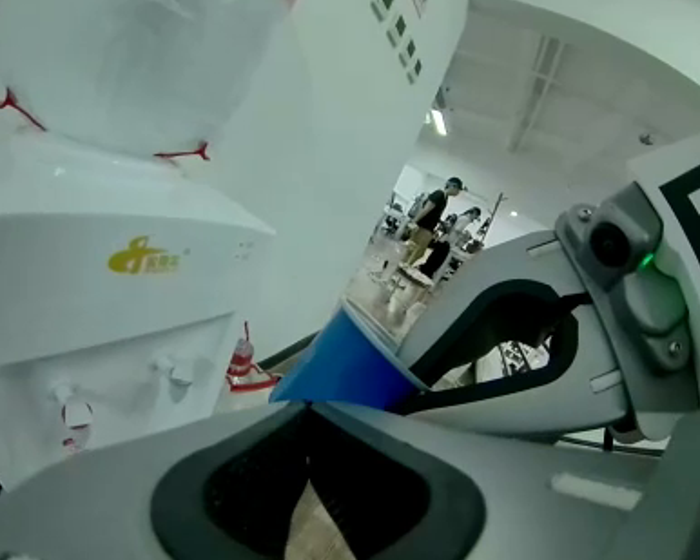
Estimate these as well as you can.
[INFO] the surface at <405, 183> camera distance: 184.3 inches
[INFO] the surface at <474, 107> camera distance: 159.1 inches
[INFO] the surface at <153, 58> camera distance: 4.9 inches
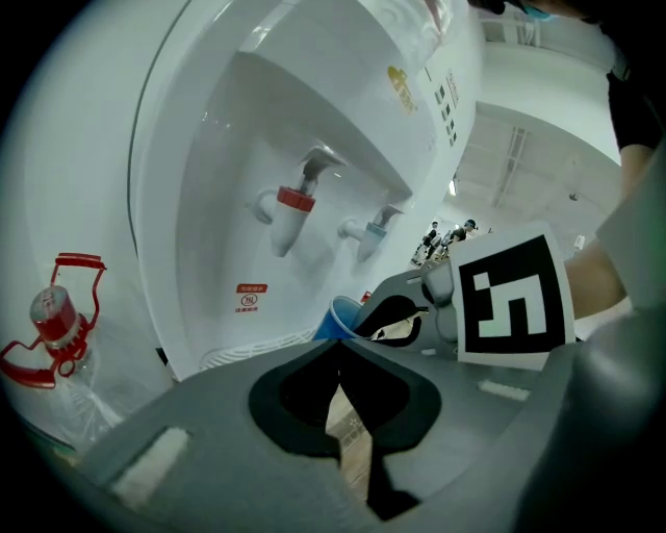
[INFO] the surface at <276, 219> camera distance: 3.8 inches
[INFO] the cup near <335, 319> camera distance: 6.7 inches
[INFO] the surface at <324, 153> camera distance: 2.6 inches
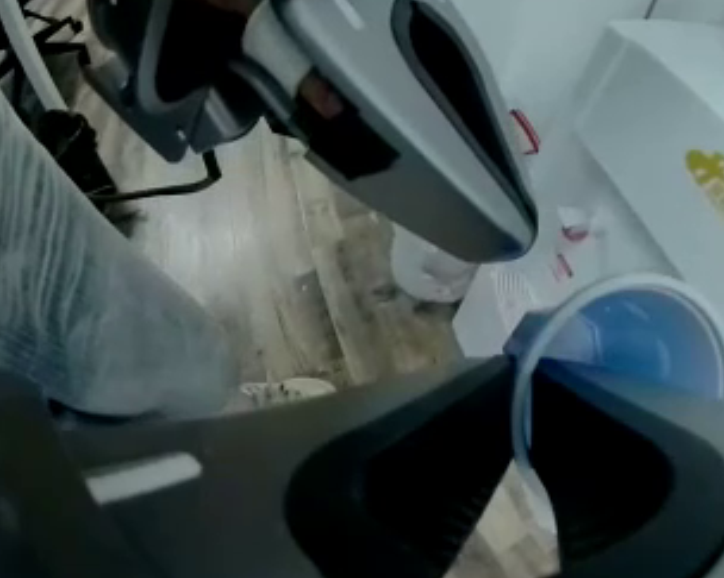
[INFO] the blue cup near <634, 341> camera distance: 4.4 inches
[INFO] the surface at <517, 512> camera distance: 31.1 inches
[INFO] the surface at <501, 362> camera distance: 4.2 inches
